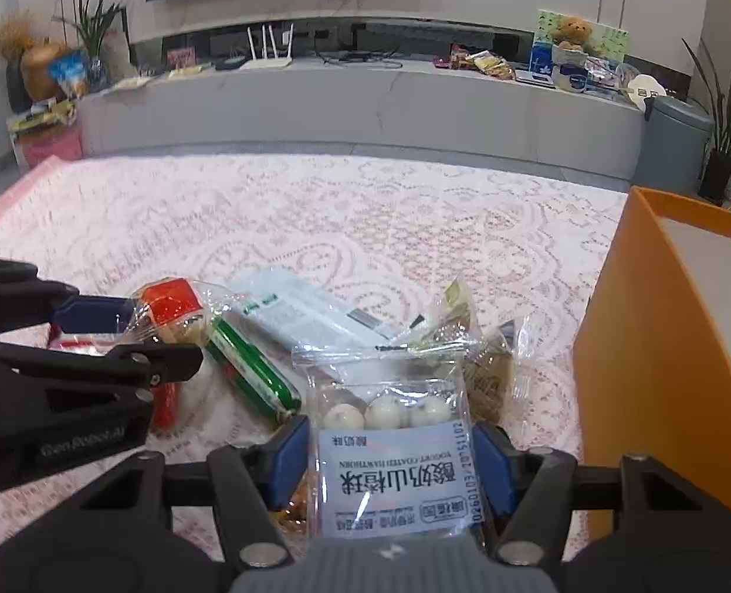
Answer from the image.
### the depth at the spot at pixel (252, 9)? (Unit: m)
1.521

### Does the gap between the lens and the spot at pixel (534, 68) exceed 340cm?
No.

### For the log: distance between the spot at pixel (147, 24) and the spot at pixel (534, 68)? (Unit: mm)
1722

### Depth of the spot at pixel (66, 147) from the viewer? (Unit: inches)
64.8

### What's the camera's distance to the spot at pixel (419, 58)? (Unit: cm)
158.8

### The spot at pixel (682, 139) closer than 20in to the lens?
No.

